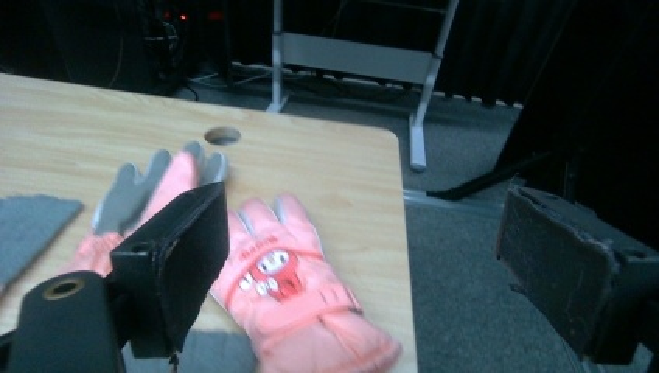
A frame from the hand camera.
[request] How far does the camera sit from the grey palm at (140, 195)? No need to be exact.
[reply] 32 cm.
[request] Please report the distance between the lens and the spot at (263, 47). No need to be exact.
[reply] 203 cm.
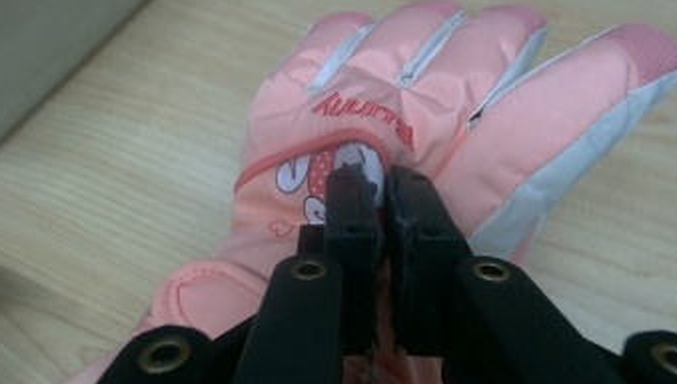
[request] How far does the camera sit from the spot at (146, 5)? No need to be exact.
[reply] 29 cm.
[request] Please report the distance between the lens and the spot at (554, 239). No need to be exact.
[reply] 20 cm.
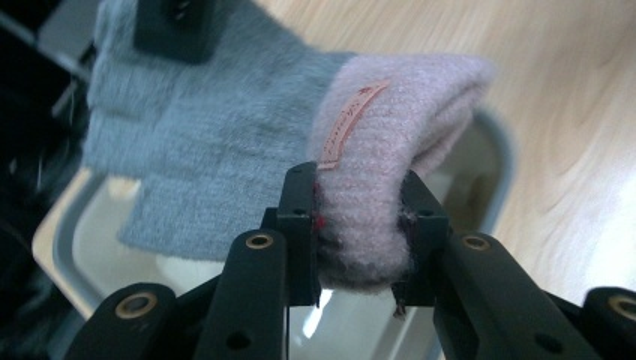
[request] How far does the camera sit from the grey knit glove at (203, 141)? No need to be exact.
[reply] 15 cm.
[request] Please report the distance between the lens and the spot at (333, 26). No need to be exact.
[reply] 35 cm.
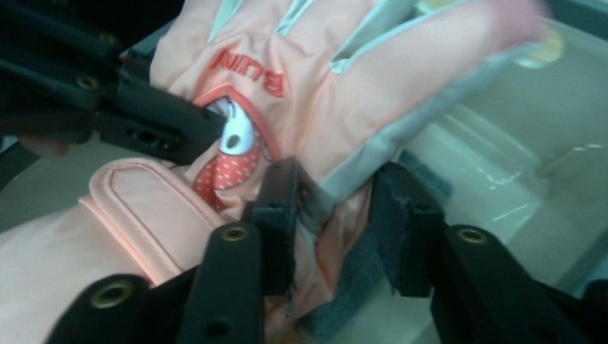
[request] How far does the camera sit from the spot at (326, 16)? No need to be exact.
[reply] 9 cm.
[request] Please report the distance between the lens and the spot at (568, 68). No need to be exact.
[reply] 14 cm.
